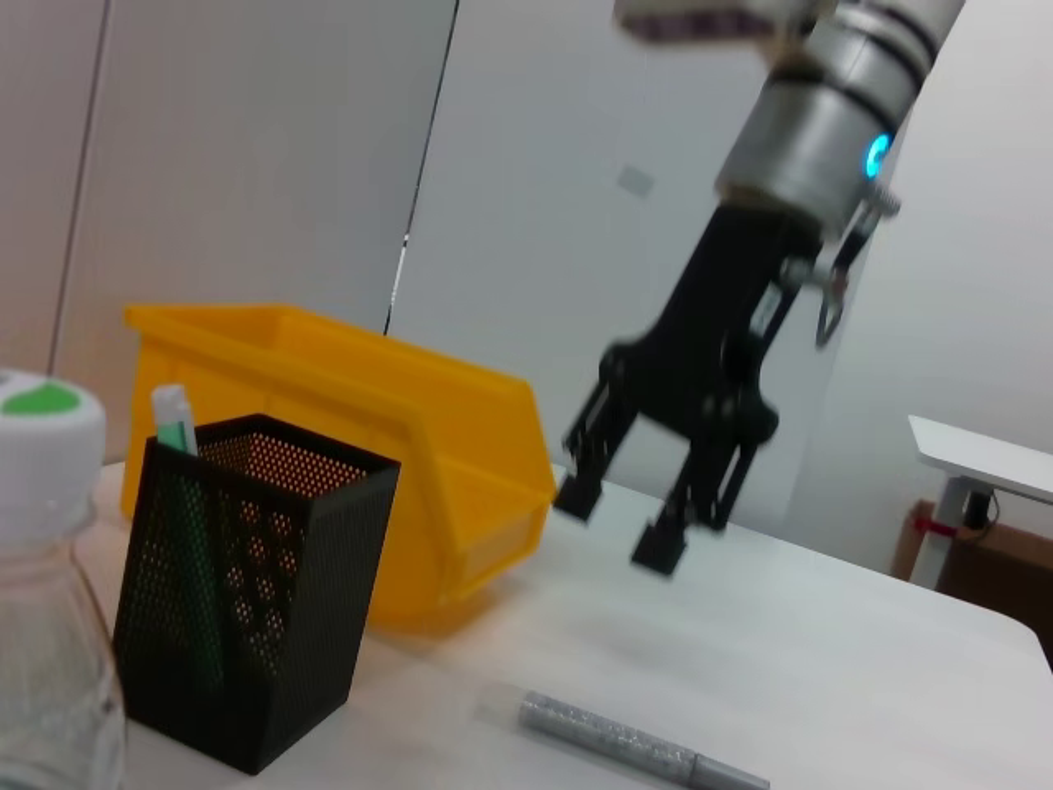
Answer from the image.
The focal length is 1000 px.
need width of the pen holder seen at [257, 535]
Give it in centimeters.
9.6
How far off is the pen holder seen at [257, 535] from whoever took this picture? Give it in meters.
0.362
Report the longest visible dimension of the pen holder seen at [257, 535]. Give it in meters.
0.136
